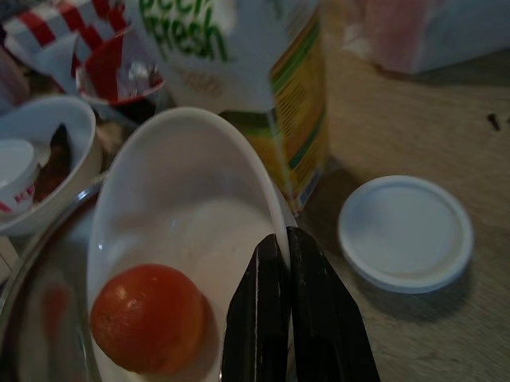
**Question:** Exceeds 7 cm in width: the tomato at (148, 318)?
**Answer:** no

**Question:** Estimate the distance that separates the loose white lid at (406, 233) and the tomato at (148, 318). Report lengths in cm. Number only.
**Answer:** 14.4

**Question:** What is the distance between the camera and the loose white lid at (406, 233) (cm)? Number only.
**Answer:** 18.5

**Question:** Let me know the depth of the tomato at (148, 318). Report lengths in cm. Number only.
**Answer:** 13.8

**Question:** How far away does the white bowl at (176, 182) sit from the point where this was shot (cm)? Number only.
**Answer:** 16.9

